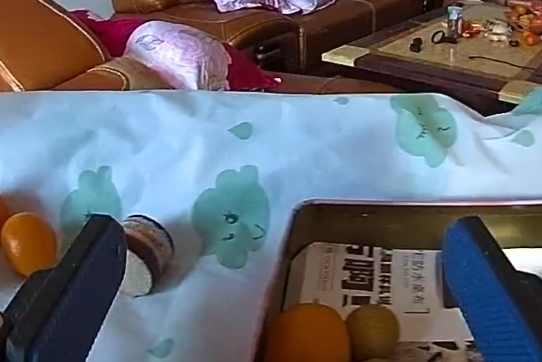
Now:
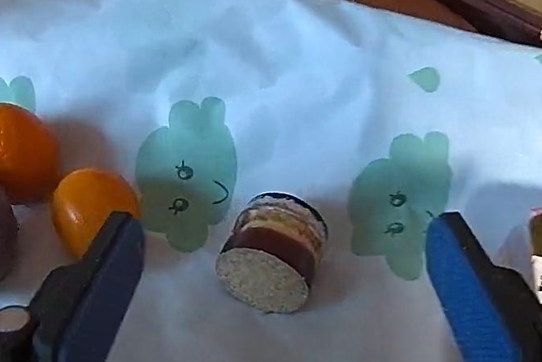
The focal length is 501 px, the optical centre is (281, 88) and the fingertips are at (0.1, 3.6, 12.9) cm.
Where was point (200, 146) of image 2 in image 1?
[98, 199]
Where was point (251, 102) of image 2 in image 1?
[128, 165]
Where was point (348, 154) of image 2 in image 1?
[187, 189]
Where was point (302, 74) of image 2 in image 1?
[158, 141]
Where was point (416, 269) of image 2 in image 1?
[241, 262]
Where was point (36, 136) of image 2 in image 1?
out of view
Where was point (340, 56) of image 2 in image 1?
[182, 126]
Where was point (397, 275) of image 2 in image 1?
[224, 266]
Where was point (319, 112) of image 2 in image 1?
[169, 164]
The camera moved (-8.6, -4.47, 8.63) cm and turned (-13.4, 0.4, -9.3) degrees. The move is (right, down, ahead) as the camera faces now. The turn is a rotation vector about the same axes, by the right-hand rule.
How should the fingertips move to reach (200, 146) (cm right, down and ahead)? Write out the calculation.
Same point in image 1: (98, 199)
Lens distortion: too large to triangulate
Depth by eye ≈ 21.2 cm
Right of the camera = (x − centre x) × depth / focal length = (200 − 281) × 21.2 / 501 = -3.4 cm
Down from the camera = (y − centre y) × depth / focal length = (146 − 88) × 21.2 / 501 = 2.5 cm
Offset = (right, down, depth) − fingertips = (-3.4, 2.5, 21.2) − (0.1, 3.6, 12.9) = (-3.5, -1.1, 8.3) cm
Would the fingertips close on that exact spot? no
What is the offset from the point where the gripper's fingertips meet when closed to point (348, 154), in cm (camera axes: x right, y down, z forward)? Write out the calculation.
Same point in image 1: (187, 189)
Lens distortion: small
Without the rotation = (187, 189) rotated by (13.4, -0.4, 9.3) degrees = (179, 55)
Parallax in x = 179 − 348 = -169 px
Pixels from centre = 179 − 281 = -102 px
Depth = (focal length × move right − pixels from centre × move ahead) / parallax = (501 × (-8.6) − (-102) × 8.63) / (-169) = (-4308.6 − (-880.26)) / (-169) = -3428.34 / (-169) = 20.3 cm
Right of the camera = (x − centre x) × depth / focal length = (348 − 281) × 20.3 / 501 = 2.7 cm
Down from the camera = (y − centre y) × depth / focal length = (154 − 88) × 20.3 / 501 = 2.7 cm
Offset = (right, down, depth) − fingertips = (2.7, 2.7, 20.3) − (0.1, 3.6, 12.9) = (2.6, -0.9, 7.4) cm
Would the fingertips close on that exact spot? no
